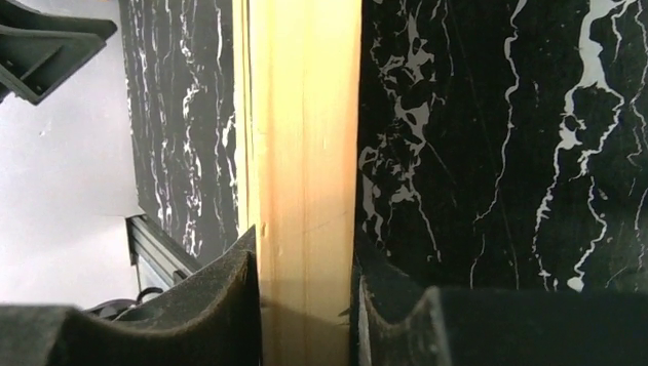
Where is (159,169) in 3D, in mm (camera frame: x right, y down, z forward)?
(-244, -20, 665)

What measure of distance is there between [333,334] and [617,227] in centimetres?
15.5

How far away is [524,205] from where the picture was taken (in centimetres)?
22.3

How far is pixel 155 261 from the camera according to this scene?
2.498ft

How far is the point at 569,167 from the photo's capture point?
20.3 centimetres

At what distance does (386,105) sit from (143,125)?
516 millimetres

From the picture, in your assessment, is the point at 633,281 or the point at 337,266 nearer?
the point at 337,266

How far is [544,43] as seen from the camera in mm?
203

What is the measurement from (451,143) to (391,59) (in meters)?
0.067

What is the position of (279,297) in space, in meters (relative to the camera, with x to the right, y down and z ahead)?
(-0.010, 0.025, 0.099)

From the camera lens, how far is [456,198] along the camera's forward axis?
25.5 cm

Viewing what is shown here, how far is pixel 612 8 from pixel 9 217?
2.750ft

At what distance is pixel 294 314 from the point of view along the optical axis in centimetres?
10.0

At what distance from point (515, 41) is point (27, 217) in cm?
79.2

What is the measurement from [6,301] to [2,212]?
0.514ft

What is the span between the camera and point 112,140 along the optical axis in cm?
79.0

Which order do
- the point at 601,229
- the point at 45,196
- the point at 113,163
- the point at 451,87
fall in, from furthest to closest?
the point at 113,163
the point at 45,196
the point at 451,87
the point at 601,229

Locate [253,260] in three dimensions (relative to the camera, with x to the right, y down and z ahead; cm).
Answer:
(-1.7, 1.9, 10.7)

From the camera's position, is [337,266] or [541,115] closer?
[337,266]

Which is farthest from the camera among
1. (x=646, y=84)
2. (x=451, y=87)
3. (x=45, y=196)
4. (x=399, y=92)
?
(x=45, y=196)

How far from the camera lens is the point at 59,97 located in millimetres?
723

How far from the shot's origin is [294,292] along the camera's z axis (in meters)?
0.099

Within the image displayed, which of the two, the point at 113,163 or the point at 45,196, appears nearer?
the point at 45,196
